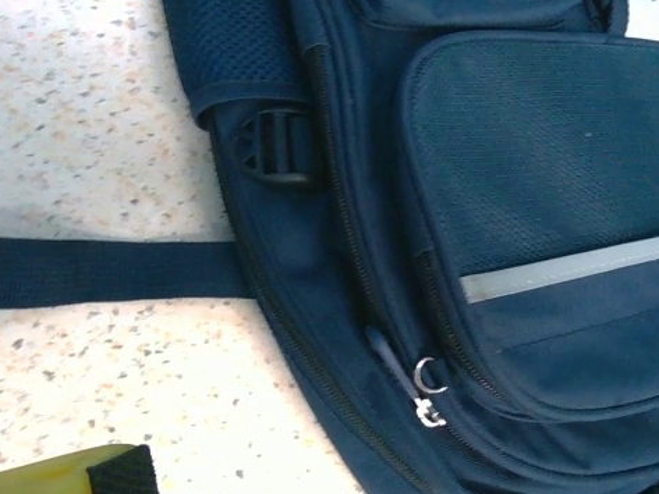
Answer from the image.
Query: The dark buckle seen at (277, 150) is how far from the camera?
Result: 21.4 centimeters
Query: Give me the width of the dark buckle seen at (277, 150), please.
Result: 3.1 centimeters
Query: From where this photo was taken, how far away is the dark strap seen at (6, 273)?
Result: 19.5 centimeters
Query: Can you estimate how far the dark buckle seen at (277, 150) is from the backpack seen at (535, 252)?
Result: 10.8 centimeters
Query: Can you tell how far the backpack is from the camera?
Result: 21.1 centimeters
